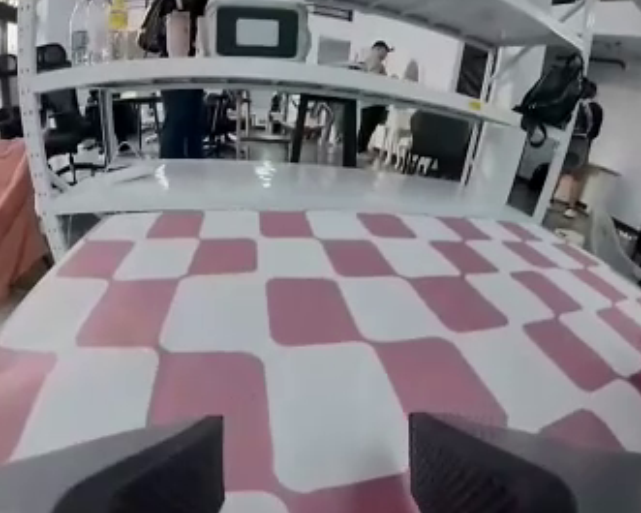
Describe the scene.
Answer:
Two dark gripper fingers reach in over a surface with a pink and white checkered pattern. Behind it stands a white shelving unit with bottles and a green and white box on it. Farther back is a busy indoor workspace with people, chairs and tables.
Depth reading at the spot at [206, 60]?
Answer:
68.4 cm
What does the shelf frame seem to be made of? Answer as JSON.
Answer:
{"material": "metal"}
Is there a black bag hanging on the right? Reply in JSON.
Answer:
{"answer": true}
